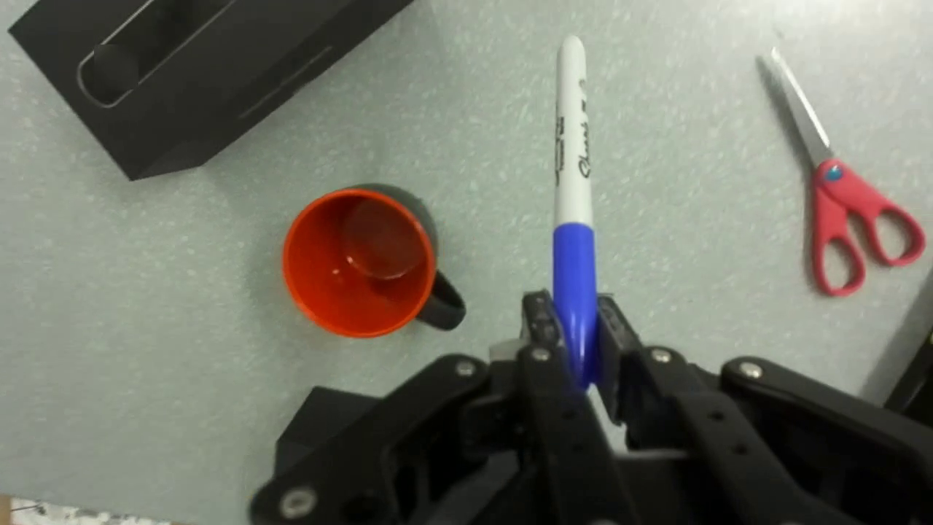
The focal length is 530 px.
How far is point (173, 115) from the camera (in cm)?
30.3
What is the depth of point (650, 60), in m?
0.348
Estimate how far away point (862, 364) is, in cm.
39.4
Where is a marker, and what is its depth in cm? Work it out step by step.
Pixel: (574, 246)
Edges: (555, 212), (592, 210)
Size in pixels = √((592 - 555)² + (212 - 210)²) = 37 px
Real size ≈ 1.2 cm
Depth = focal length · real size / size in pixels = 530 · 1.2 / 37 = 17.2 cm
